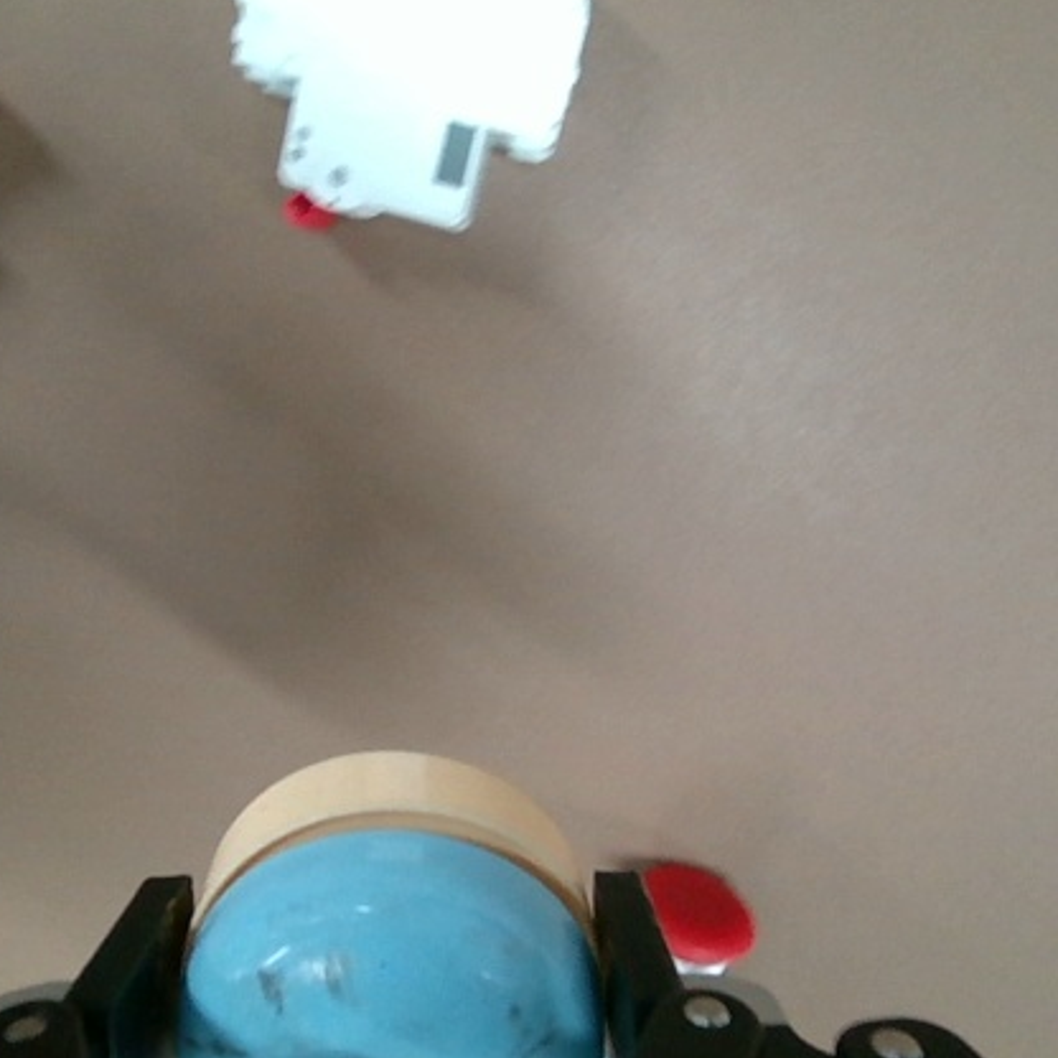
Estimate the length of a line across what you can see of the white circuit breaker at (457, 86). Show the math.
Real size: about 7.4 cm
Edges: (263, 86), (576, 86)
Size in pixels = 576 - 263 = 313 px
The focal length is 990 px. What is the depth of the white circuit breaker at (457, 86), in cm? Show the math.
Distance from the camera = focal length * real size / size in pixels = 990 * 7.4 / 313 = 23.4 cm
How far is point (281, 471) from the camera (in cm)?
28.4
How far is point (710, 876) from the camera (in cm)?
31.0
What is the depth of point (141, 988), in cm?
12.7
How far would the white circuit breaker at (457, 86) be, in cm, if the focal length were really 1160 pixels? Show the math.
Distance from the camera = focal length * real size / size in pixels = 1160 * 7.4 / 313 = 27.4 cm
